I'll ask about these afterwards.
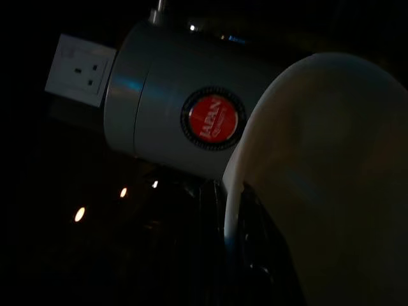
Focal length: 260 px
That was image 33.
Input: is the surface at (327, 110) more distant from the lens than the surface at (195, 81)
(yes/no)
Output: no
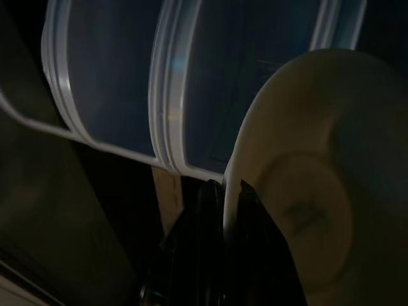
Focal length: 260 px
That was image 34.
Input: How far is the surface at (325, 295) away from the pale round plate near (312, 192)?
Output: 5.6 centimeters
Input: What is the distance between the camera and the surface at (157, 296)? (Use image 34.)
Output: 6.5 centimeters
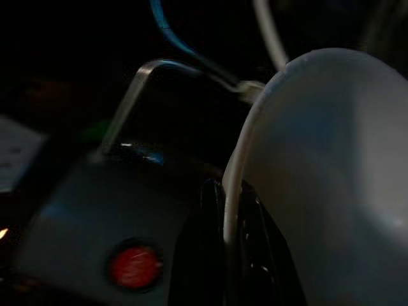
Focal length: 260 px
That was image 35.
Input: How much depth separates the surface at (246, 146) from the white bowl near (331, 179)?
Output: 6.4 centimeters
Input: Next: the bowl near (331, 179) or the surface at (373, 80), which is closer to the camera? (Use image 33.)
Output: the surface at (373, 80)
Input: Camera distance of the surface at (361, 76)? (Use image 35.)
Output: 12.1 centimeters
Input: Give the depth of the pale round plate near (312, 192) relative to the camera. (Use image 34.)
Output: 14.1 centimeters
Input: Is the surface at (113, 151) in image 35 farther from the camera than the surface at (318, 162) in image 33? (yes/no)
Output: yes
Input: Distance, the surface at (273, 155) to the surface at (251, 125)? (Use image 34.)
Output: 5.4 centimeters
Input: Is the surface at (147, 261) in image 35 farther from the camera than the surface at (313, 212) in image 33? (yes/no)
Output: yes
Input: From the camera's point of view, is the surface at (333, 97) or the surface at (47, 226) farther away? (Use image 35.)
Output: the surface at (47, 226)
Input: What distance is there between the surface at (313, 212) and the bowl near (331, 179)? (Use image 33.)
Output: 2.0 centimeters
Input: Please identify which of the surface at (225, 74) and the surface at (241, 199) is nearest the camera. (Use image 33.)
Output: the surface at (241, 199)
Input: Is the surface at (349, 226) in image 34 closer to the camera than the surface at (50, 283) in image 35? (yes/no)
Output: yes
